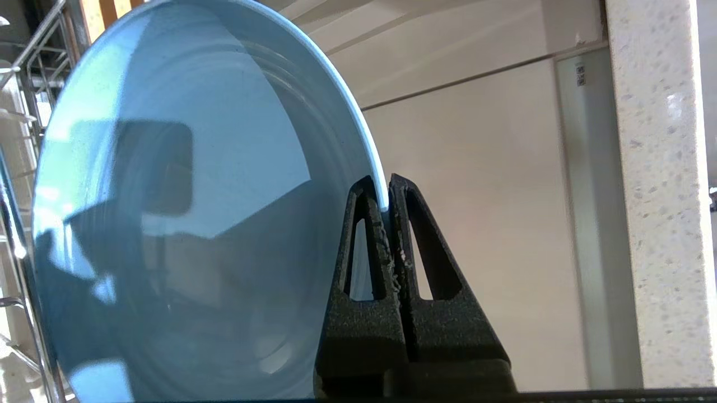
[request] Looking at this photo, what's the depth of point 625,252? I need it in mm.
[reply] 249
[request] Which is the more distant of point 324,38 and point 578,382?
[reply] point 324,38
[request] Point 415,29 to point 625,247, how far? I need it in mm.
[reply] 232
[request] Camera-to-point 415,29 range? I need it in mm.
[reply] 308
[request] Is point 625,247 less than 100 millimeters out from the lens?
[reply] No
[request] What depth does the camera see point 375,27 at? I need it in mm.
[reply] 330
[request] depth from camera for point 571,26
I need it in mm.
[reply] 240
